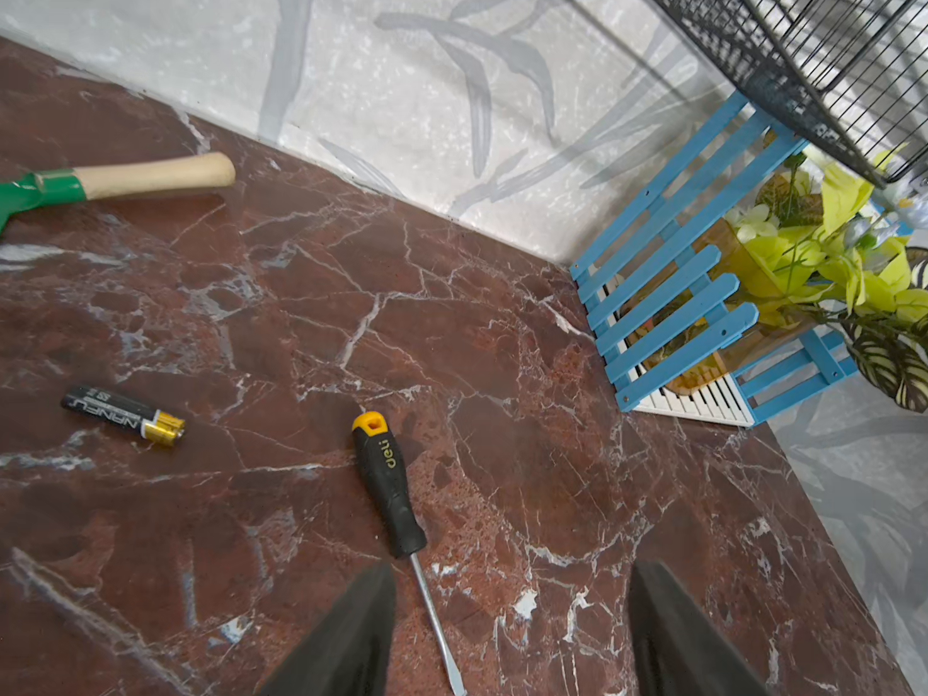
L/R of the battery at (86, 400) w.r.t. gripper - left
sideways move to the green wooden-handled hand rake - left 21.6 centimetres
hand lateral shift for the screwdriver - left 8.0 centimetres
end effector to the battery axial - 10.9 centimetres
